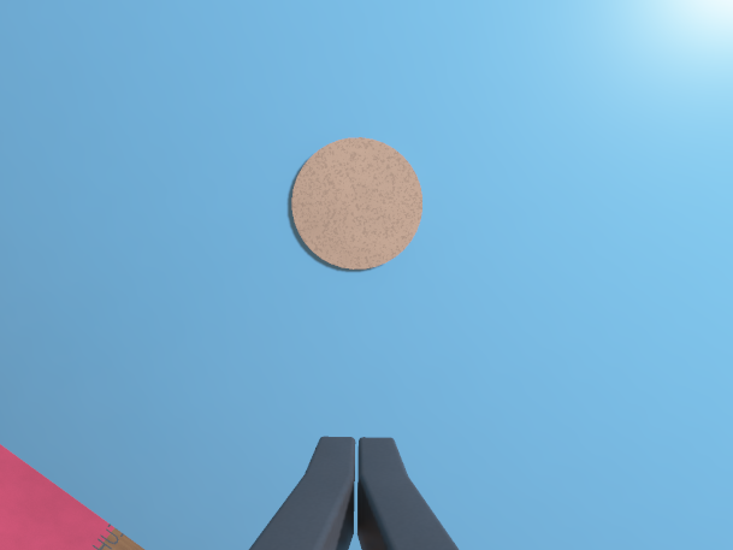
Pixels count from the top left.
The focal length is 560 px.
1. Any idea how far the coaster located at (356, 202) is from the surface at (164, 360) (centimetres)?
19.8cm
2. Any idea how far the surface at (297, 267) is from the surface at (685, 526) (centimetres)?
37.6cm
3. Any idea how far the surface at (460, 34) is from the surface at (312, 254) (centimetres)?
19.7cm
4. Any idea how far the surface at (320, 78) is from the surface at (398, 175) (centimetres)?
9.2cm
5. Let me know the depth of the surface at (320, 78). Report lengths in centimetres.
41.5cm
